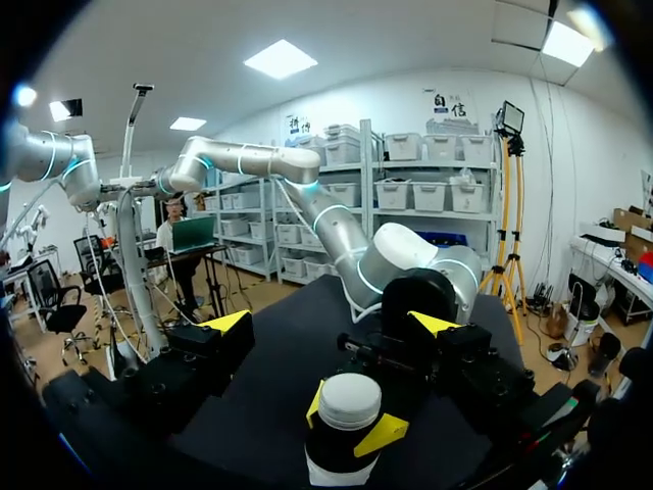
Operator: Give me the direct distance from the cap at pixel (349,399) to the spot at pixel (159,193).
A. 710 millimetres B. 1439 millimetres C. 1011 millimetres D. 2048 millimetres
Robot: C
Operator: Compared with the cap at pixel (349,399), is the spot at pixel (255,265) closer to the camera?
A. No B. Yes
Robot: A
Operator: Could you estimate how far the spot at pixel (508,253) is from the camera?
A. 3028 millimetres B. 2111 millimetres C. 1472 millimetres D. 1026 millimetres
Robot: C
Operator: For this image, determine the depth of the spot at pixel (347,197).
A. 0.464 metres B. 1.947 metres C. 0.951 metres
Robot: B
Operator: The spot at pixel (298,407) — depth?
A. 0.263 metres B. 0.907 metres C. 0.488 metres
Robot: A
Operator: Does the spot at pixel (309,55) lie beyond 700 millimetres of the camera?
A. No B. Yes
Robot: B
